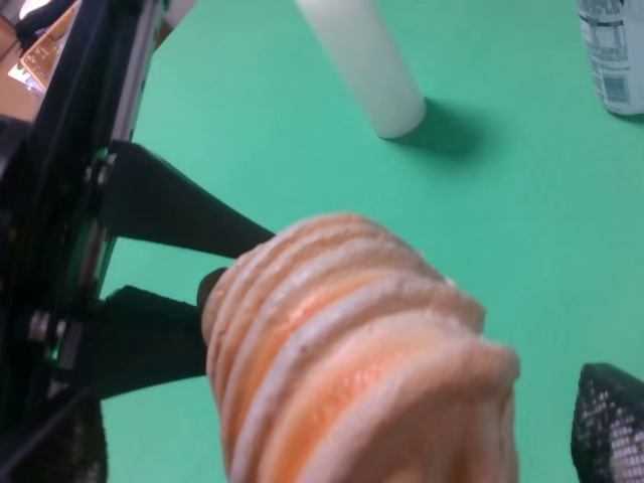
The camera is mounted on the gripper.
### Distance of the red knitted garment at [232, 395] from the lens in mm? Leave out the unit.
no red knitted garment in view

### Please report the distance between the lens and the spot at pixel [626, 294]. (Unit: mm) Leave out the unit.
355

